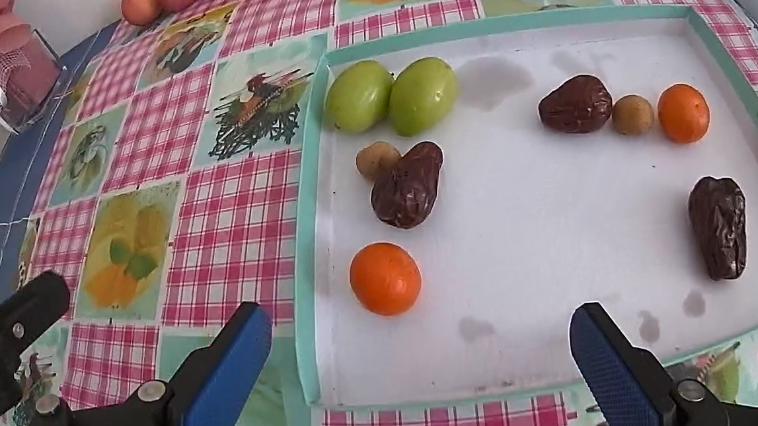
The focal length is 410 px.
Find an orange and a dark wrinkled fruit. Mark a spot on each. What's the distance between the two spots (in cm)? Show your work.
Orange: at (384, 274), depth ≈ 18.0 cm
Dark wrinkled fruit: at (406, 191), depth ≈ 19.8 cm
Gap across the image ≈ 3.9 cm
Depth gap = 19.8 - 18.0 = 1.8 cm
Straight-line distance = √(gap across the image² + depth gap²) = √(3.9² + 1.8²) = 4.3 cm
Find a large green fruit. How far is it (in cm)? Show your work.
Position in the image: (425, 89)
Opposite edges: (389, 111), (455, 76)
Size in pixels = √((455 - 389)² + (111 - 76)²) = 75 px
Physical size ≈ 4.5 cm
Distance = focal length · physical size / size in pixels = 410 · 4.5 / 75 = 24.6 cm
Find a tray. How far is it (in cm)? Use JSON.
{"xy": [542, 223], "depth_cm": 20.8}
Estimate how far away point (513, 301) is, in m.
0.192
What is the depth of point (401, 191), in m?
0.198
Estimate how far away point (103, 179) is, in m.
0.305
